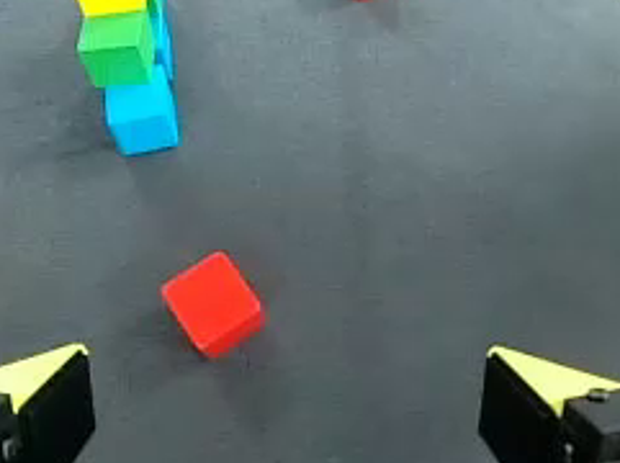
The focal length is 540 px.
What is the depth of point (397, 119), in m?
0.282
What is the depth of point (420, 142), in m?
0.275
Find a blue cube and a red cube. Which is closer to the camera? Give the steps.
Blue cube: pixel (142, 119), depth ≈ 24.8 cm
Red cube: pixel (212, 299), depth ≈ 20.5 cm
Comparison: 20.5 < 24.8
Closer: red cube
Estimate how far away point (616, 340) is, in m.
0.221
